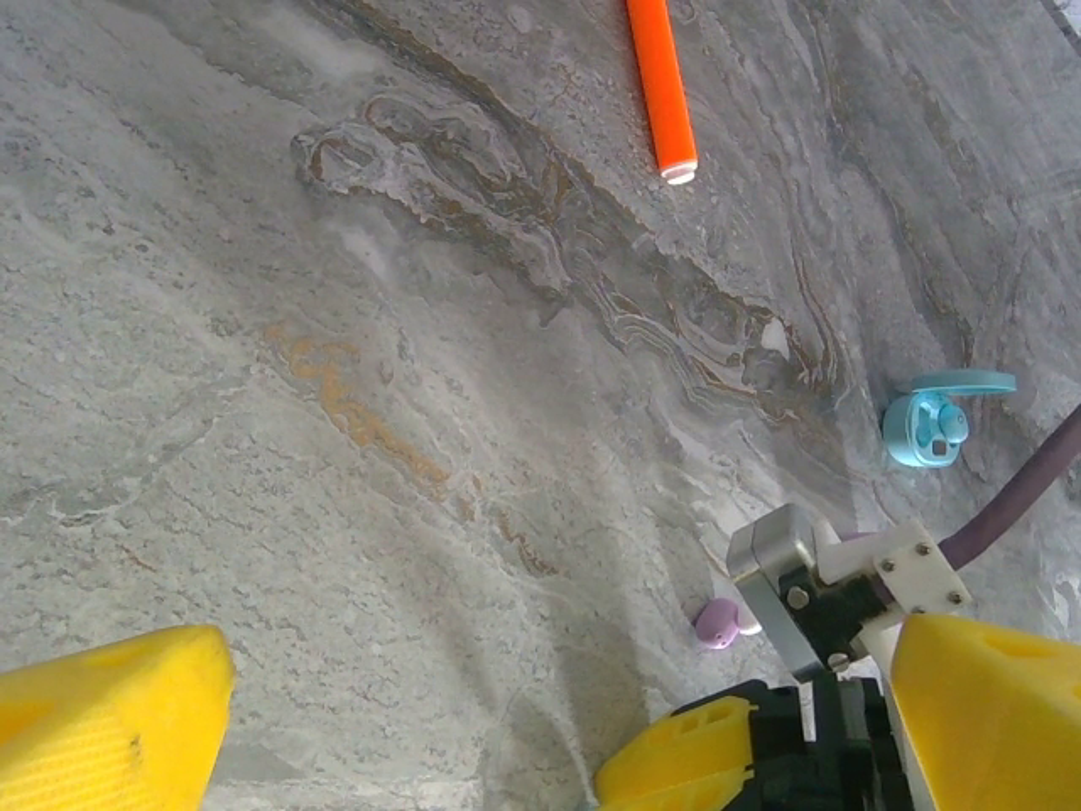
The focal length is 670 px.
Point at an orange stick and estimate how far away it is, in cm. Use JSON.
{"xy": [651, 26], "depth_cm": 27.2}
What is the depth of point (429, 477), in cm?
21.3
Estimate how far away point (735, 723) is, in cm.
22.1
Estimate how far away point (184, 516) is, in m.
0.173
